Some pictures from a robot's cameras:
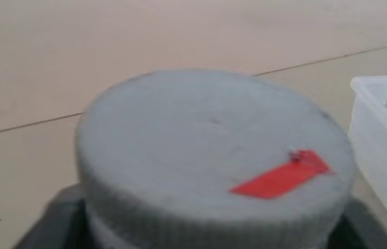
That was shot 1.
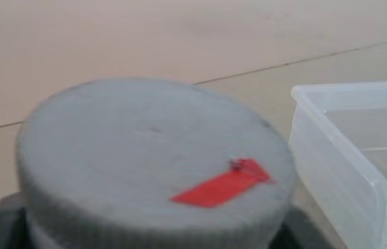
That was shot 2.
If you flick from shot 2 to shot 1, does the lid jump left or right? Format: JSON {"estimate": "right"}
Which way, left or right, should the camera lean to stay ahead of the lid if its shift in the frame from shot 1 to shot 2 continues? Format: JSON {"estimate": "left"}
